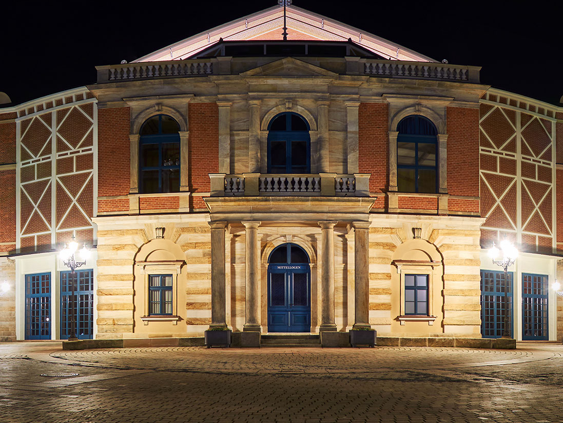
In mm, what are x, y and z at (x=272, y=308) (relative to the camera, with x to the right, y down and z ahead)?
(-356, 3714, 27623)

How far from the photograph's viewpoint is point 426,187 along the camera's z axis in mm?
29062

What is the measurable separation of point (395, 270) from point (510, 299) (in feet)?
22.5

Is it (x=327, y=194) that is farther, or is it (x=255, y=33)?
(x=255, y=33)

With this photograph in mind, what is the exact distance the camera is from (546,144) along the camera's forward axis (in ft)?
111

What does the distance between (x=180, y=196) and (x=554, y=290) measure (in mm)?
17814

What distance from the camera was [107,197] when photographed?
28.9 meters

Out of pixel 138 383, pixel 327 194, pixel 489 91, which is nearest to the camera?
pixel 138 383

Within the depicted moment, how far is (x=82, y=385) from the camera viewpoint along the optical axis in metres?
14.5

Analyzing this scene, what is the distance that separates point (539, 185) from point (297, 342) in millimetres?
14931

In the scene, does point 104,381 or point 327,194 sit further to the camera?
point 327,194

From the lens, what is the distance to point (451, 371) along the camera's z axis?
1708cm

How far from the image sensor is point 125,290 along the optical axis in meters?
28.1

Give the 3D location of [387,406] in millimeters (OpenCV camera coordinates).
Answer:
(1723, 3163, 11651)

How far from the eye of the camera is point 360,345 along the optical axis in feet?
83.5

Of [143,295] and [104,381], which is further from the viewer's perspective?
[143,295]

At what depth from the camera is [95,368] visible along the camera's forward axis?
58.4 ft

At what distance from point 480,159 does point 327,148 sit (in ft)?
24.7

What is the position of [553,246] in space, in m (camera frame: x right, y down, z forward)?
(12.75, 1.66, 33.67)

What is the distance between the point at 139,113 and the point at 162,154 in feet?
6.26

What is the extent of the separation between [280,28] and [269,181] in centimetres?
997

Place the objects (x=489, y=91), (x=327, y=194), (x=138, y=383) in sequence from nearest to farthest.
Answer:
(x=138, y=383) → (x=327, y=194) → (x=489, y=91)

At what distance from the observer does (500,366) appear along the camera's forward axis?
18472mm
